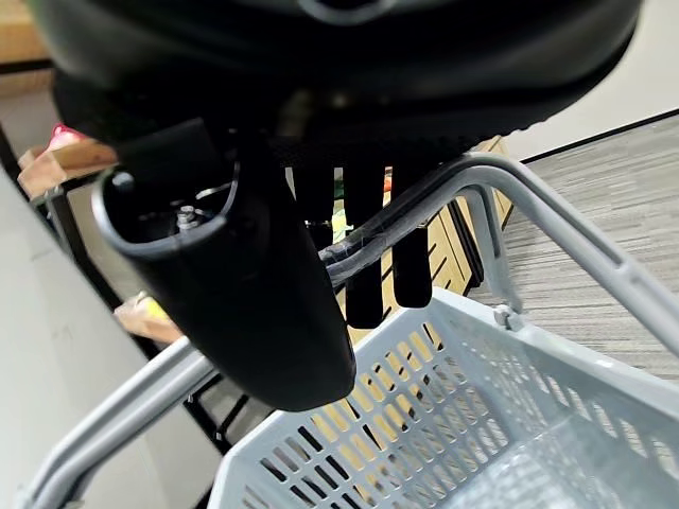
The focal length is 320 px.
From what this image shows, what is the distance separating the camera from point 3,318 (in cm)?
83.4

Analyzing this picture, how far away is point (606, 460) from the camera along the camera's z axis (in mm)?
211

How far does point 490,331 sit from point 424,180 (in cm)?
20.4

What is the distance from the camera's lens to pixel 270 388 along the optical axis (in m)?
0.080

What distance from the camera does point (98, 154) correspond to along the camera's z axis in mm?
766

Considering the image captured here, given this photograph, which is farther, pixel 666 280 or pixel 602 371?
pixel 666 280

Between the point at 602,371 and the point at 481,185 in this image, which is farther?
the point at 602,371

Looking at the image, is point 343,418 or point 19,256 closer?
point 343,418

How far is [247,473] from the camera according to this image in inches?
11.25

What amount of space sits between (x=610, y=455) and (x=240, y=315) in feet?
0.863

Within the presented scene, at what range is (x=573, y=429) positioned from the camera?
0.744 feet

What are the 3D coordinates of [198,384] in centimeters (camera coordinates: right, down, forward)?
(-3.5, 3.0, 8.0)

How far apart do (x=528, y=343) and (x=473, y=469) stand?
17.3cm

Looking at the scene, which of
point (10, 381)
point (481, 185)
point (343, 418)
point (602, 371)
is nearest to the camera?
point (481, 185)

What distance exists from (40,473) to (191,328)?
2.88 inches

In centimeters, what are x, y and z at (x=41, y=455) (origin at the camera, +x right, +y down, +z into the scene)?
(-79.1, 50.8, 83.5)

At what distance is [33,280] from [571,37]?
4.032ft

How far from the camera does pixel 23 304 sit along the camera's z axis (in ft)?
2.845

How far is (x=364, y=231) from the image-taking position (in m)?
0.096

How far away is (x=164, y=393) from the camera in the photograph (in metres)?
0.080

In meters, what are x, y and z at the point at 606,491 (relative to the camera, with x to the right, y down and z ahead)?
(0.195, 0.166, 0.230)

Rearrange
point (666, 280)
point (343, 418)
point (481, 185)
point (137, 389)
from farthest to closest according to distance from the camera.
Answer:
1. point (666, 280)
2. point (343, 418)
3. point (481, 185)
4. point (137, 389)

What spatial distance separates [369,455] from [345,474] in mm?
29
